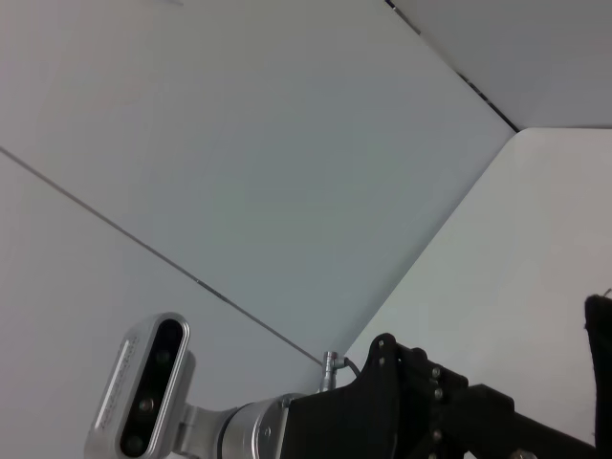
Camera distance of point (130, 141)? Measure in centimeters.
64.3 cm
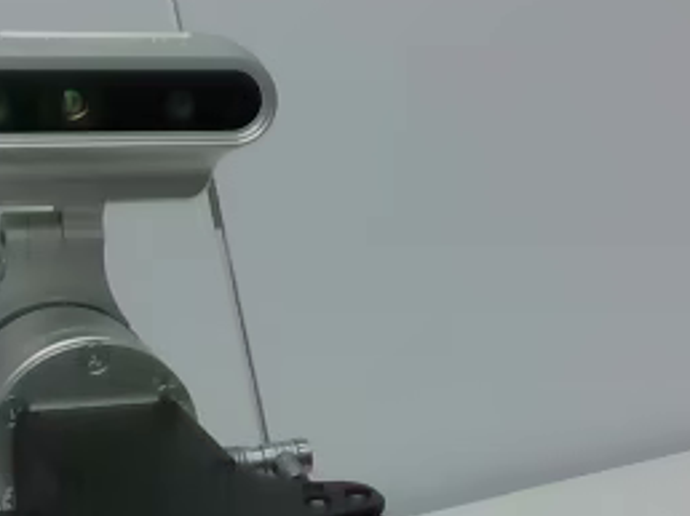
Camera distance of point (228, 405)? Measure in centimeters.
82.7 cm
